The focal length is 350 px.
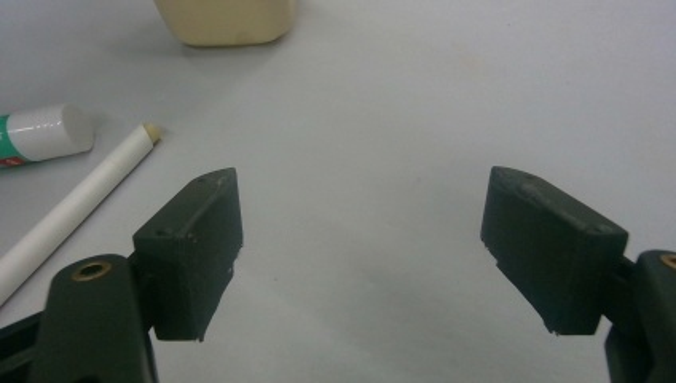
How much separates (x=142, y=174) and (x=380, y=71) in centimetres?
14.9

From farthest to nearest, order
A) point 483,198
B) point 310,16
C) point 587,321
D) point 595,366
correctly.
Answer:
point 310,16 → point 483,198 → point 595,366 → point 587,321

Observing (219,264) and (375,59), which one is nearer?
(219,264)

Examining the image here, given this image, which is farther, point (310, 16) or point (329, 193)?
point (310, 16)

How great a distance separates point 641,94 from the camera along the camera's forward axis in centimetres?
19.7

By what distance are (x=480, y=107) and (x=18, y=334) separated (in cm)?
20.6

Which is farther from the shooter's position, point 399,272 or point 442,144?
point 442,144

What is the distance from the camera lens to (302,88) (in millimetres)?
210

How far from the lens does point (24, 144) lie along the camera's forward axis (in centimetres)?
17.0

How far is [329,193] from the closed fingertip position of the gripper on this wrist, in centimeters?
6.0

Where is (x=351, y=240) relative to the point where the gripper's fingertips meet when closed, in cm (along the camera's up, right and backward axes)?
(-1.6, -0.3, -4.5)

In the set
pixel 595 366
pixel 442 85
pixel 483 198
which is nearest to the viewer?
pixel 595 366

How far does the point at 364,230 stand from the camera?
15.9cm

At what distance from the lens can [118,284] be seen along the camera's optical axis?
60mm

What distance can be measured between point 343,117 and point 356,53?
0.185ft

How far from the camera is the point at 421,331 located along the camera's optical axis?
0.136 meters

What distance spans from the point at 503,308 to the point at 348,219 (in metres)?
0.074

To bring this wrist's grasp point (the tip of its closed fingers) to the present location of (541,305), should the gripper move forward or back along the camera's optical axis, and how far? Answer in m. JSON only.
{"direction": "back", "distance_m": 0.033}

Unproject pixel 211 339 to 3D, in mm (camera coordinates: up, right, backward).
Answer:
(-59, -50, -137)

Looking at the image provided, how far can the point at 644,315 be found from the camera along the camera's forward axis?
2.36 inches

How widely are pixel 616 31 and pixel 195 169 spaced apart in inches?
10.98

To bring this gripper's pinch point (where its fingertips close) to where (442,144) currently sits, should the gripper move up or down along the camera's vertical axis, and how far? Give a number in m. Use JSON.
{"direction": "up", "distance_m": 0.031}

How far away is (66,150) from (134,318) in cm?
17.3

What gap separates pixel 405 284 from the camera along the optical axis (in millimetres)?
146

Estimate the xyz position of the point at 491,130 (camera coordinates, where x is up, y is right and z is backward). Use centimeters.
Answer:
(3.3, 8.4, -18.8)

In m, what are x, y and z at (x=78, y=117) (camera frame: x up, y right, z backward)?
(0.040, -0.139, -0.184)

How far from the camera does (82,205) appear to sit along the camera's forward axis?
16.2 centimetres
